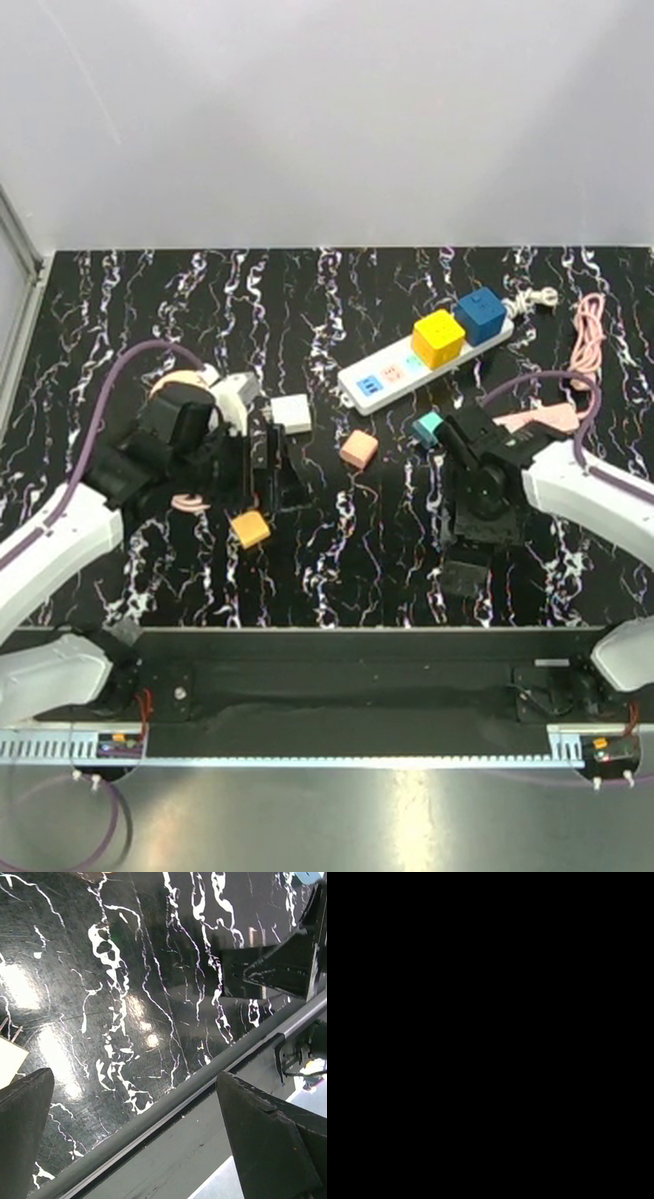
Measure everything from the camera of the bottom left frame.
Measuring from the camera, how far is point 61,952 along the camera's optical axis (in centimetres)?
24.4

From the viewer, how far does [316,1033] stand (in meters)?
0.493

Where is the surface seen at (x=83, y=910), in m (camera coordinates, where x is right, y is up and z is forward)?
(-0.071, 0.111, 0.251)

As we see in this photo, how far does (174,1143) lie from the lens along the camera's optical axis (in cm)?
36.4

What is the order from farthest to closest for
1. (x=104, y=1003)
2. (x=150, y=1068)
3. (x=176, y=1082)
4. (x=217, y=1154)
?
1. (x=217, y=1154)
2. (x=176, y=1082)
3. (x=150, y=1068)
4. (x=104, y=1003)

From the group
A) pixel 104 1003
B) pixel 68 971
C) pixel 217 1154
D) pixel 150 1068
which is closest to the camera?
pixel 68 971

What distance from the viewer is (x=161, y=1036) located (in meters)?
0.326

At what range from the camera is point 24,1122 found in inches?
4.14

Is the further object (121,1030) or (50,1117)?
(121,1030)

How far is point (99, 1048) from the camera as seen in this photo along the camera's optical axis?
28.1 cm

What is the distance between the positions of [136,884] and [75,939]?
0.277 ft

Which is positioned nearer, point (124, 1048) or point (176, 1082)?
point (124, 1048)

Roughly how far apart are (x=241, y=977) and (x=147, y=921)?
0.129m

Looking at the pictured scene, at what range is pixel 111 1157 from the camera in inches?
12.70

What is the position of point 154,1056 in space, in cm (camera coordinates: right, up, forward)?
(-1.0, -2.4, 32.6)

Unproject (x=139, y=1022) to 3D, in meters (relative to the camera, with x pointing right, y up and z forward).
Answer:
(-0.026, 0.014, 0.305)

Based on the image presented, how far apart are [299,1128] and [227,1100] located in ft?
0.188

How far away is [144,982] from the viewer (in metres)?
0.301

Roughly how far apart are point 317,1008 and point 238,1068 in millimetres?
211

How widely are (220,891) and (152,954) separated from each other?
12.4cm

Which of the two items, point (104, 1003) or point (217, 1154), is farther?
point (217, 1154)

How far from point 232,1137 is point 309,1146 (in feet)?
0.190

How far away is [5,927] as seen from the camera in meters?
0.215
